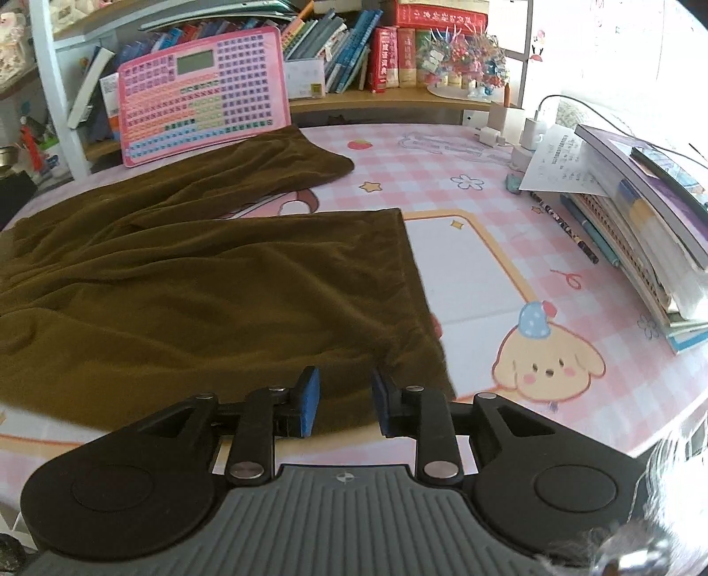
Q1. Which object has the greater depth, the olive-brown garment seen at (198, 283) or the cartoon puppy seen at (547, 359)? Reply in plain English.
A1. The olive-brown garment is the farther one.

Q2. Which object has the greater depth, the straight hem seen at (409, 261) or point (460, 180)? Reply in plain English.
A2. Point (460, 180) is the farther one.

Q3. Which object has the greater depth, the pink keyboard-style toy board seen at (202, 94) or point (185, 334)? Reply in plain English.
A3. The pink keyboard-style toy board seen at (202, 94) is the farther one.

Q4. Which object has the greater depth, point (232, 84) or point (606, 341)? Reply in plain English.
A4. Point (232, 84) is the farther one.

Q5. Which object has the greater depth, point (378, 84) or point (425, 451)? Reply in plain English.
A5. Point (378, 84) is the farther one.

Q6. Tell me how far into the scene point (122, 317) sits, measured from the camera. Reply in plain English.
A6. Its depth is about 22.3 centimetres.

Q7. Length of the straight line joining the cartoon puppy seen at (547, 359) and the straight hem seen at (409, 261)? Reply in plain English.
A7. I get 13.3 centimetres.

